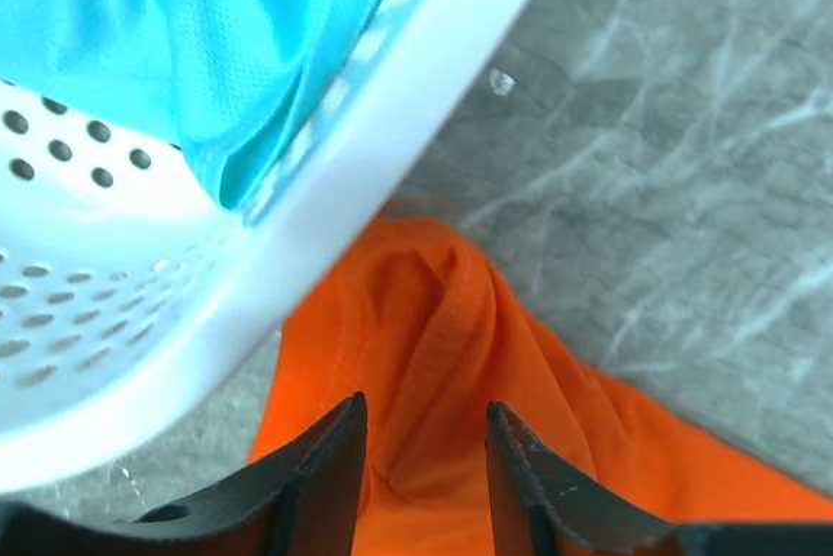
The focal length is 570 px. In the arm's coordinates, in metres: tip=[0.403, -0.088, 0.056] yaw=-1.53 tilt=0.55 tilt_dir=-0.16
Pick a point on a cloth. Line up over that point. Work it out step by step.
Cloth: at (415, 323)
Going straight down, the gripper lands at: (417, 366)
Gap right in the image ≈ 0.000 m
Gap up in the image ≈ 0.013 m
Image right, in the arm's axes = (cos(yaw), sin(yaw)) = (cos(-1.53), sin(-1.53)) = (0.041, -0.999)
Image up, in the arm's axes = (-sin(yaw), cos(yaw)) = (0.999, 0.041)
Move = gap right * image right + gap up * image up = 0.000 * (0.041, -0.999) + 0.013 * (0.999, 0.041) = (0.013, 0.001) m
Goal = tip + move = (0.403, -0.088) + (0.013, 0.001) = (0.416, -0.087) m
Distance to move = sqrt(0.013^2 + 0.001^2) = 0.013 m
Already lined up (within 0.02 m)? 0.013 < 0.02, so yes
